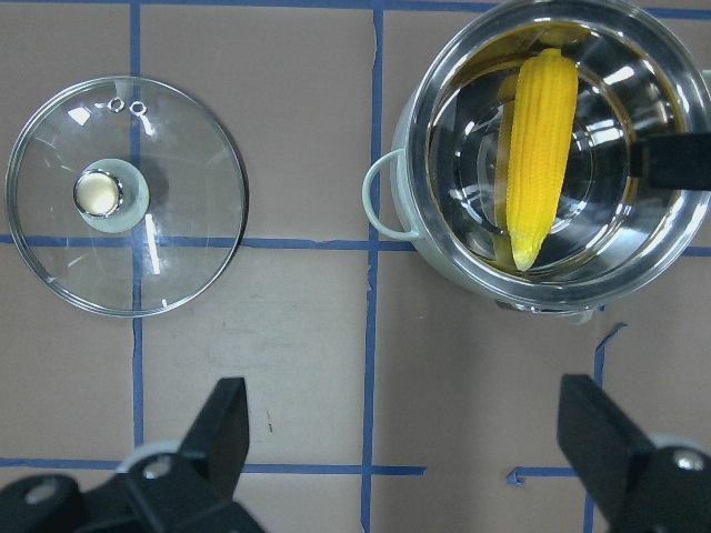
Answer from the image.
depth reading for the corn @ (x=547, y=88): 42.6 cm.
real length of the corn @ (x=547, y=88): 18.5 cm.
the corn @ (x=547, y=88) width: 4.8 cm.
